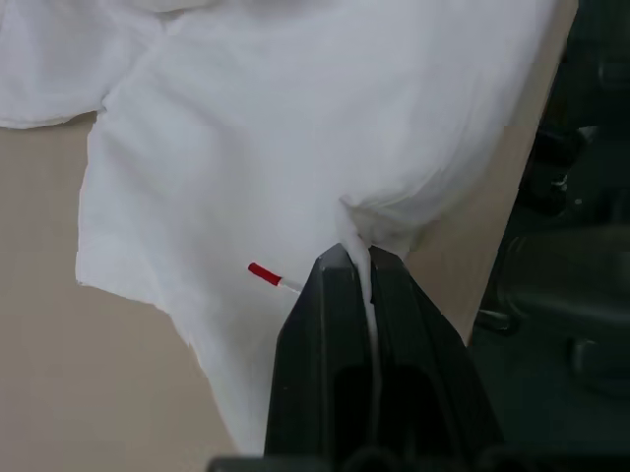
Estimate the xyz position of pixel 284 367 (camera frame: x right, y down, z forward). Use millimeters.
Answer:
(-5, 21, 62)

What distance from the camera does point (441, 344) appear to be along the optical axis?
0.064 meters

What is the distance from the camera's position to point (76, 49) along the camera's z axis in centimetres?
20.5

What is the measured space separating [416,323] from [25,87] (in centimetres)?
25.1

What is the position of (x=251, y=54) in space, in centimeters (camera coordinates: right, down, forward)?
(-2.7, -7.9, 16.7)

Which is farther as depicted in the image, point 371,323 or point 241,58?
point 241,58

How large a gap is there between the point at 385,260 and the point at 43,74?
226mm

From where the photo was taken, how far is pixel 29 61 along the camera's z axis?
209 mm

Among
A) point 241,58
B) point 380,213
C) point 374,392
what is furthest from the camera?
point 241,58

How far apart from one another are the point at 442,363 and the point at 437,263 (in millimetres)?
74

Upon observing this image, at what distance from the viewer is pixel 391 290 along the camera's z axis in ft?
0.234

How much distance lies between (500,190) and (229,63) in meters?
0.124

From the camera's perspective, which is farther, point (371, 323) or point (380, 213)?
point (380, 213)

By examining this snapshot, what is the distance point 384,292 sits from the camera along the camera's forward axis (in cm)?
7.1

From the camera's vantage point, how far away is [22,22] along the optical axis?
0.699 feet

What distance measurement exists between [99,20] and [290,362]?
22.4 cm

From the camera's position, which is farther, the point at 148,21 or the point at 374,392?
the point at 148,21

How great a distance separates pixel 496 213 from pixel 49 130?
246mm

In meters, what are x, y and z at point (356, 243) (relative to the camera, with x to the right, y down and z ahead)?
(0.009, 0.001, 0.084)

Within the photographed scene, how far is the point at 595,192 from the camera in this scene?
69.9 centimetres

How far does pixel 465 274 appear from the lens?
0.135 m

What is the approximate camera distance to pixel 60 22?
20.6 centimetres

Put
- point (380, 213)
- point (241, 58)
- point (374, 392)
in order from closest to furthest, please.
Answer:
point (374, 392) → point (380, 213) → point (241, 58)
